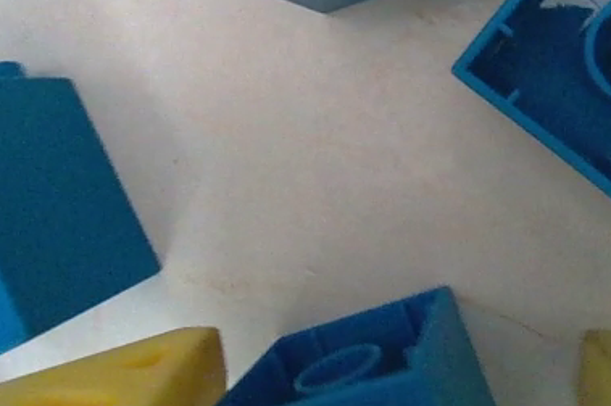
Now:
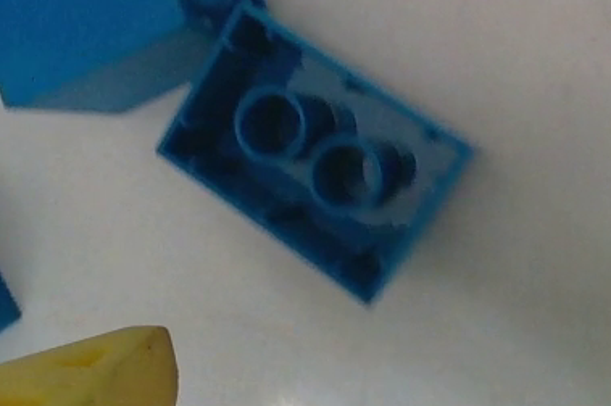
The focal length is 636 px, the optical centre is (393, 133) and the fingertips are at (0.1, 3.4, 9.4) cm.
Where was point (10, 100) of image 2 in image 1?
out of view
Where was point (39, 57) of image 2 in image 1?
out of view
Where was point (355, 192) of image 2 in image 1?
out of view
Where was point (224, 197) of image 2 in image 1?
[558, 147]
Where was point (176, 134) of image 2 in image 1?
[490, 46]
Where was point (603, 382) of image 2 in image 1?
out of view
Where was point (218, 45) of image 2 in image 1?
out of view
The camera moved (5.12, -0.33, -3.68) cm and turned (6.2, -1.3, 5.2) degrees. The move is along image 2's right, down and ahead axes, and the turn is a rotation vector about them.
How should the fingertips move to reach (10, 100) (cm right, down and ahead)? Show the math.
Same point in image 1: out of view, so can't triangulate
Estimated depth: about 11.0 cm
Right of the camera = (x - centre x) * depth / focal length = (10 - 393) * 11.0 / 636 = -6.6 cm
Down from the camera = (y - centre y) * depth / focal length = (100 - 133) * 11.0 / 636 = -0.6 cm
From the fingertips = (right, down, depth) - fingertips = (-6.6, -0.6, 11.0) - (0.1, 3.4, 9.4) = (-6.7, -4.0, 1.6) cm
If I closed now, would that point be between the fingertips? no
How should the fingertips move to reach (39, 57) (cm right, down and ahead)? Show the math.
Same point in image 1: out of view, so can't triangulate
Estimated depth: about 10.9 cm
Right of the camera = (x - centre x) * depth / focal length = (39 - 393) * 10.9 / 636 = -6.1 cm
Down from the camera = (y - centre y) * depth / focal length = (57 - 133) * 10.9 / 636 = -1.3 cm
From the fingertips = (right, down, depth) - fingertips = (-6.1, -1.3, 10.9) - (0.1, 3.4, 9.4) = (-6.2, -4.7, 1.5) cm
If I closed now, would that point be between the fingertips? no
